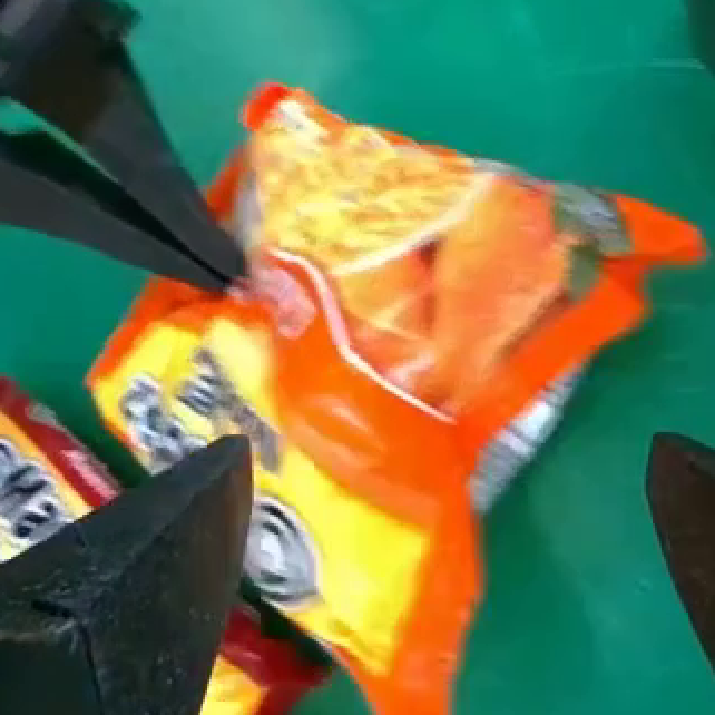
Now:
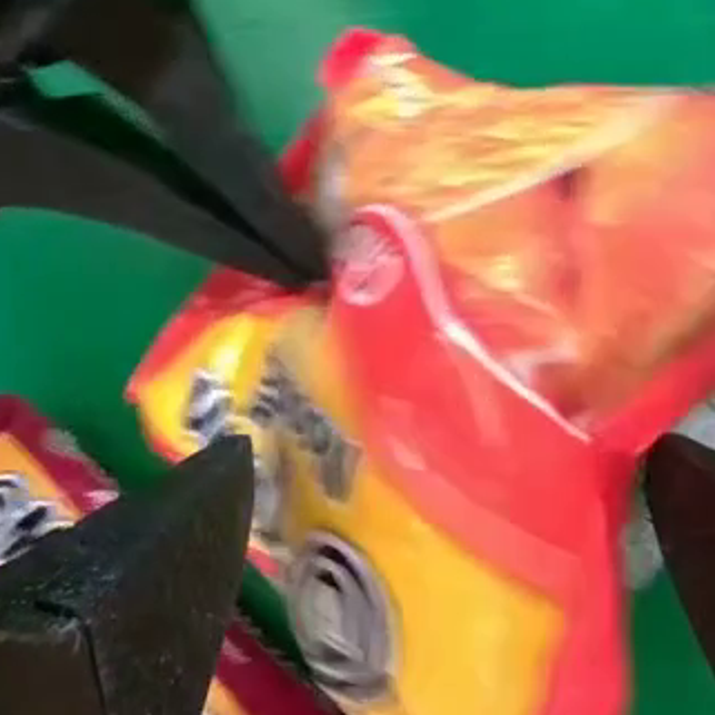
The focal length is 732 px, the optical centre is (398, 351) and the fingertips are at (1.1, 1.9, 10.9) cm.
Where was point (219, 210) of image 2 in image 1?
[153, 228]
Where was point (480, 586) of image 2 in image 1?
[376, 529]
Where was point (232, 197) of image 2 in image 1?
[163, 217]
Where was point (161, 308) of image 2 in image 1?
[114, 306]
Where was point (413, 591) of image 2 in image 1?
[330, 533]
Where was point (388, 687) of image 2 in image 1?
[316, 597]
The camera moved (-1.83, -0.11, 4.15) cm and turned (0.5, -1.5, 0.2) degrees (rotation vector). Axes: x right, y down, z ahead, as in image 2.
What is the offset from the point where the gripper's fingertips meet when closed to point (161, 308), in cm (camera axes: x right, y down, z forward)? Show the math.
Match in image 1: (114, 306)
Lens distortion: small, but there's too little parallax to triangulate reliably
Estimated depth ≈ 19.8 cm
Right of the camera = (x − centre x) × depth / focal length = (161 − 398) × 19.8 / 732 = -6.4 cm
Down from the camera = (y − centre y) × depth / focal length = (308 − 351) × 19.8 / 732 = -1.2 cm
From the fingertips = (right, down, depth) − fingertips = (-6.4, -1.2, 19.8) − (1.1, 1.9, 10.9) = (-7.5, -3.1, 8.9) cm
Between the fingers? no
